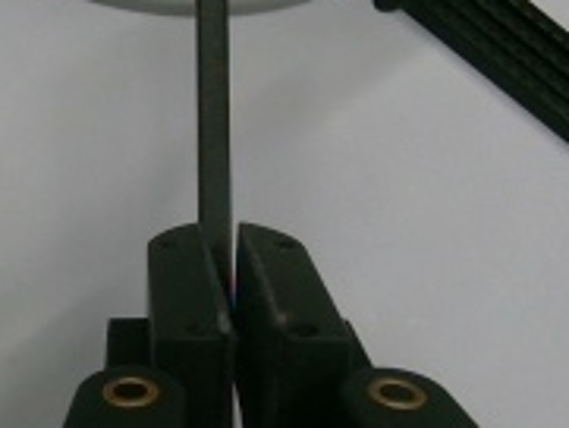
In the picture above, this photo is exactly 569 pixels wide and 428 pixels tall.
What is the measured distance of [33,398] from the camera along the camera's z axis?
0.12 m

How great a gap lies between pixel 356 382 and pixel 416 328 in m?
0.08

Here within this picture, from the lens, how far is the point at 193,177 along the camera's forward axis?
152 mm

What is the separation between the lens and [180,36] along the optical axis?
0.555 ft

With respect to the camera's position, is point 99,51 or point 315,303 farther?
point 99,51

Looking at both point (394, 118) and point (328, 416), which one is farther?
point (394, 118)

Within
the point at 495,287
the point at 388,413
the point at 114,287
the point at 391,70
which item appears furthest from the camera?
the point at 391,70

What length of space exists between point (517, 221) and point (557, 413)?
0.04 metres

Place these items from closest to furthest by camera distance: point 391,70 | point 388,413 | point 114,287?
1. point 388,413
2. point 114,287
3. point 391,70

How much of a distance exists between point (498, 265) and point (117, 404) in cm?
11.4

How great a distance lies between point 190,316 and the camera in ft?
0.26

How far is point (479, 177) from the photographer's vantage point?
0.562ft

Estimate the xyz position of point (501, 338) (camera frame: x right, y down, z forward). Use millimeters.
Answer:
(45, 26, 153)

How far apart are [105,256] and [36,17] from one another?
6.6 cm

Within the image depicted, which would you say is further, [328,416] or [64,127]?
[64,127]

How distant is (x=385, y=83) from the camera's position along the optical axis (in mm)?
178

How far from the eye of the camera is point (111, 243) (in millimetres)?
140

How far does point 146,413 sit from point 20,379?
69 millimetres

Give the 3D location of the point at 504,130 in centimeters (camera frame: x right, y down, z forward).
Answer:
(5.3, -2.0, 18.0)

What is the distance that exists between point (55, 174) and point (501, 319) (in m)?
0.10

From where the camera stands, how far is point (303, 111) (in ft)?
0.55

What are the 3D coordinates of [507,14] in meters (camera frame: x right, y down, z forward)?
(0.057, -0.052, 0.194)

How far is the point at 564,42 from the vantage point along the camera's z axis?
0.19m
